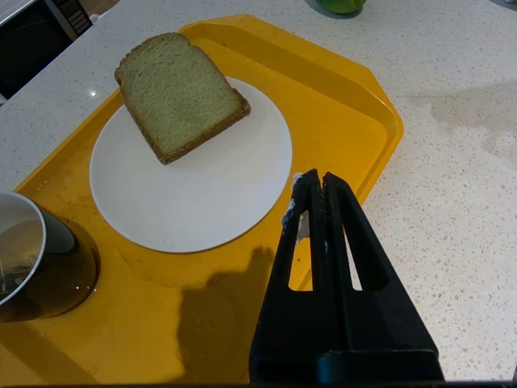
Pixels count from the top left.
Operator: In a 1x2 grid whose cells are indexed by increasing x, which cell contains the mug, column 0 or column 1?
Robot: column 0
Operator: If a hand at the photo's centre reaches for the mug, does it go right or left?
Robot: left
